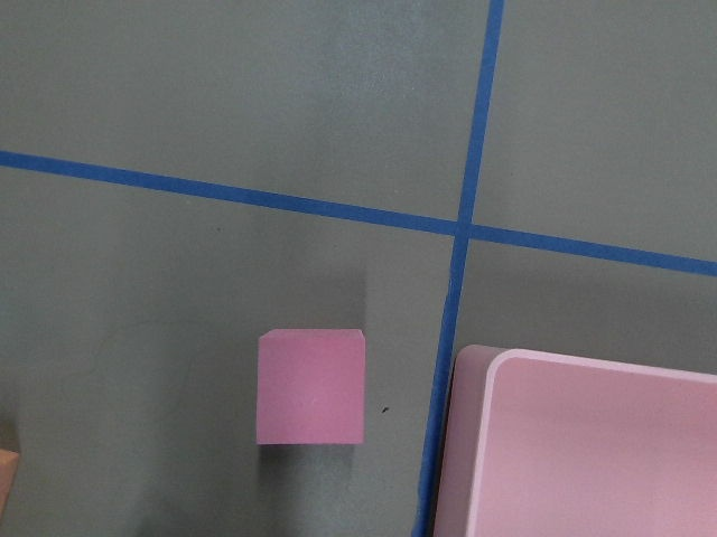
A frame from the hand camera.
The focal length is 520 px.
Does the spot at (37, 499) lie beyond 0.2 metres of the camera? (yes/no) Yes
Quick one: depth of the spot at (55, 109), in metres? 0.353 metres
What's the depth to the spot at (203, 312), in metres? 0.354 metres
Would you say the spot at (166, 423) lies more than 0.53 metres from where the camera is? (yes/no) No
What's the distance to the spot at (114, 222) from the camera position, in metres? 0.353 metres
